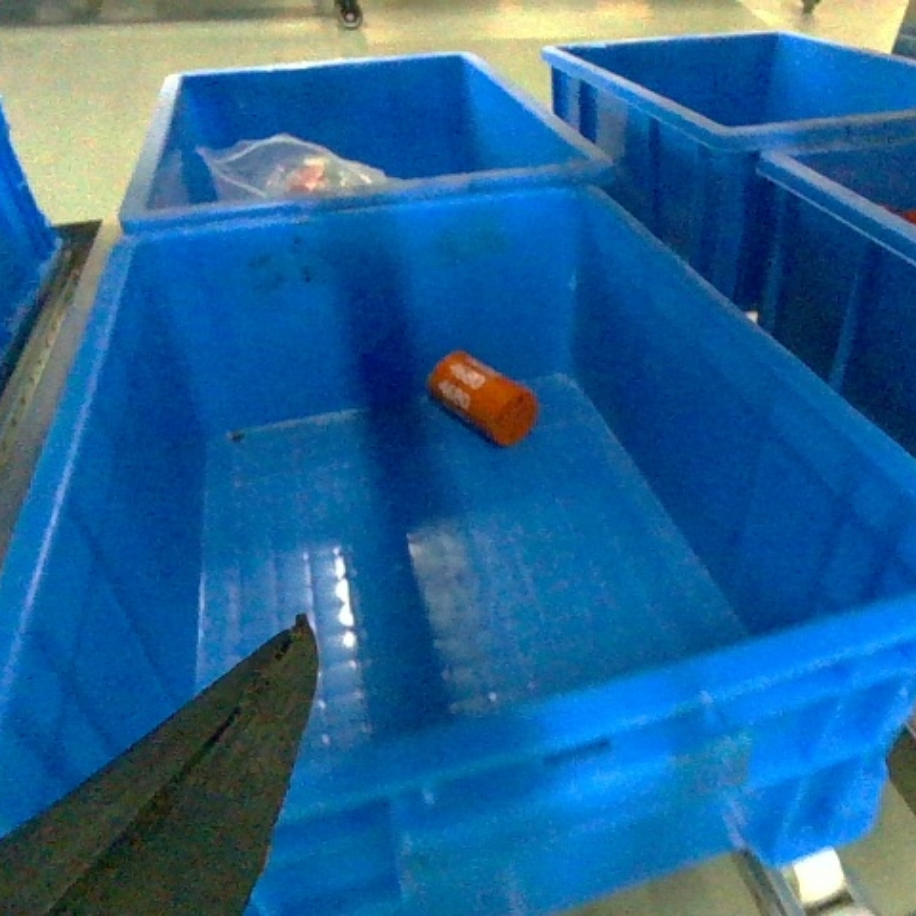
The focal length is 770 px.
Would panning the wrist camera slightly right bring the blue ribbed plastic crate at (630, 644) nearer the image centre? Yes
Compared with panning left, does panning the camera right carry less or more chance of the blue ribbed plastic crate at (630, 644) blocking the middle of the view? More
